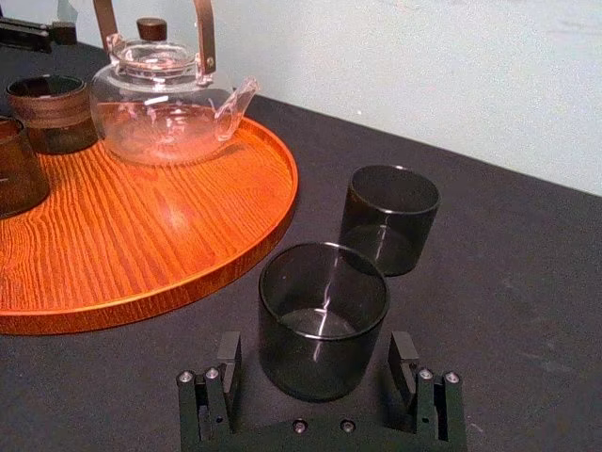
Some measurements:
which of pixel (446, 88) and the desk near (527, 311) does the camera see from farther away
pixel (446, 88)
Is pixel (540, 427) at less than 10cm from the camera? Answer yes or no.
no
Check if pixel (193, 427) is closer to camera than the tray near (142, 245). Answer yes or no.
yes
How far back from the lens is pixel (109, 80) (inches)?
approximately 13.5in
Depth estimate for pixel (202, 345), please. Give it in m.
approximately 0.221m
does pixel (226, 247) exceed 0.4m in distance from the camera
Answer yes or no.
no
